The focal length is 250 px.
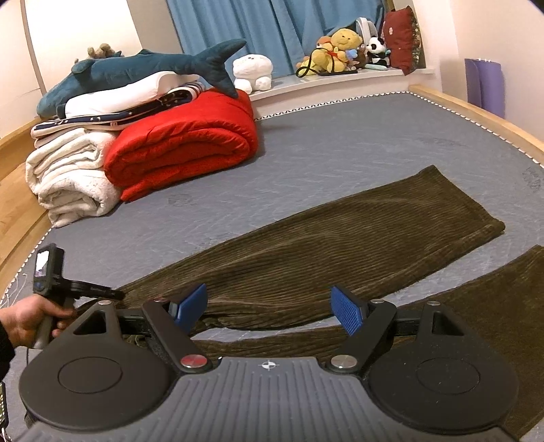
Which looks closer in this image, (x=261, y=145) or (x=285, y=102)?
(x=261, y=145)

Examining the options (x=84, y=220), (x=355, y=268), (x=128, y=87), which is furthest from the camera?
(x=84, y=220)

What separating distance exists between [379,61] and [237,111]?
998 millimetres

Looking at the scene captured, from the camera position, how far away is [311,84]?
44.80 inches

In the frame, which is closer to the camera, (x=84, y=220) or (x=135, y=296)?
(x=135, y=296)

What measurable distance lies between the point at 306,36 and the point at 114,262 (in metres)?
1.85

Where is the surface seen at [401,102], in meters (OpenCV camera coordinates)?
(0.626, -0.586, 0.981)

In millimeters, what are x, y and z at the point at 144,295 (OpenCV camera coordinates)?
(-234, 130, 422)

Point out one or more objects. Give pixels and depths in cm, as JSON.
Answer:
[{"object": "grey-blue mattress", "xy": [340, 143], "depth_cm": 76.2}, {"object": "plush shark", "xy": [143, 68], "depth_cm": 79.0}, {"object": "folded red quilt", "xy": [184, 143], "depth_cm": 76.0}]

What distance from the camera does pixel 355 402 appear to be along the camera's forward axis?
41 millimetres

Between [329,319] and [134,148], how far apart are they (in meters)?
0.80

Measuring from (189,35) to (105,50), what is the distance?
0.84 meters

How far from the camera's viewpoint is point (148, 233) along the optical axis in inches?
25.85

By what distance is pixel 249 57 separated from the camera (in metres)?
1.15

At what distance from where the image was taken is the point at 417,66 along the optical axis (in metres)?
1.00

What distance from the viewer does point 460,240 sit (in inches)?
12.40

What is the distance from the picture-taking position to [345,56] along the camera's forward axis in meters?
1.15

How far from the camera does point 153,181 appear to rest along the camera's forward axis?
2.839 ft
